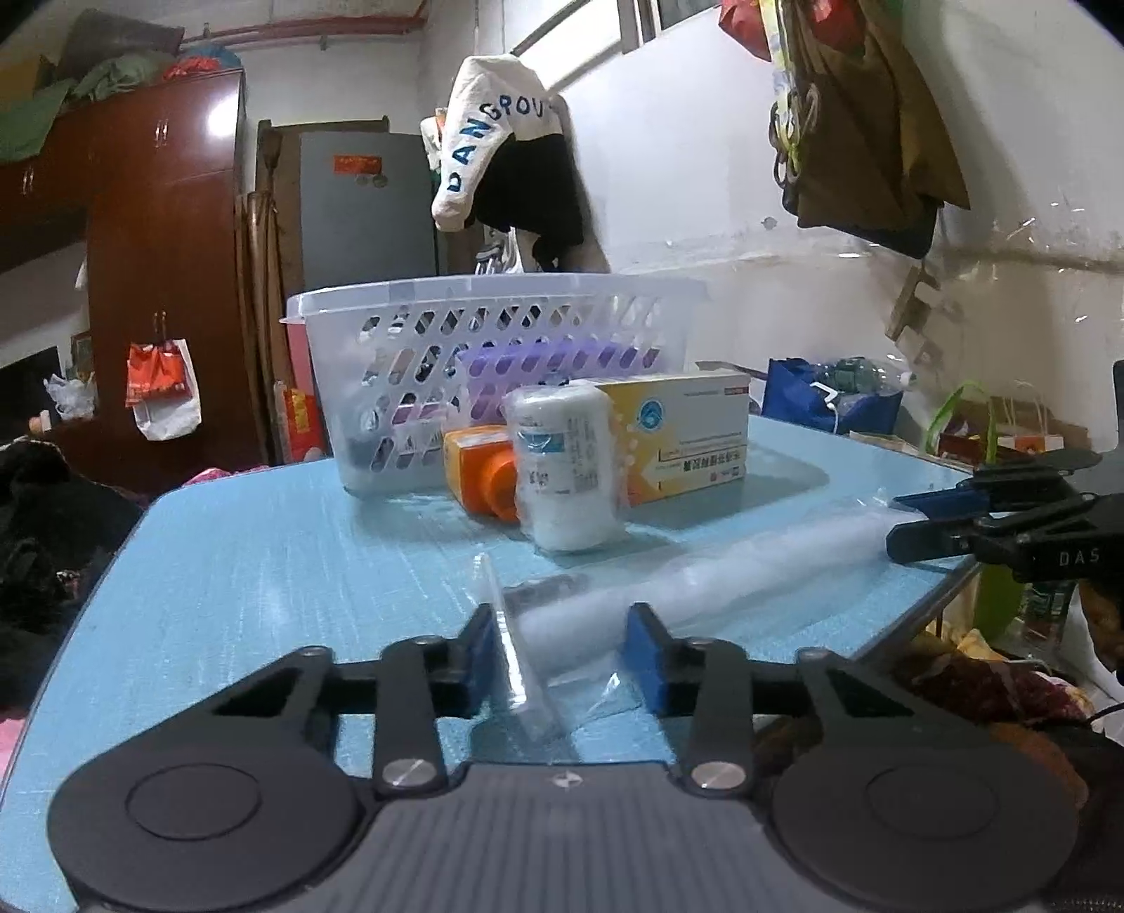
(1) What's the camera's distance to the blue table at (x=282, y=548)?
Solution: 24.9 cm
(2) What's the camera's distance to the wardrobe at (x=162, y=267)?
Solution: 165.8 cm
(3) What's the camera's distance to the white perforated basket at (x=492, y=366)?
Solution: 31.3 cm
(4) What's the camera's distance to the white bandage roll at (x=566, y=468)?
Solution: 22.2 cm
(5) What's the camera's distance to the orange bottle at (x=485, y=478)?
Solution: 27.0 cm
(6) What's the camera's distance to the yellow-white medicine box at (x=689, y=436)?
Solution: 30.2 cm
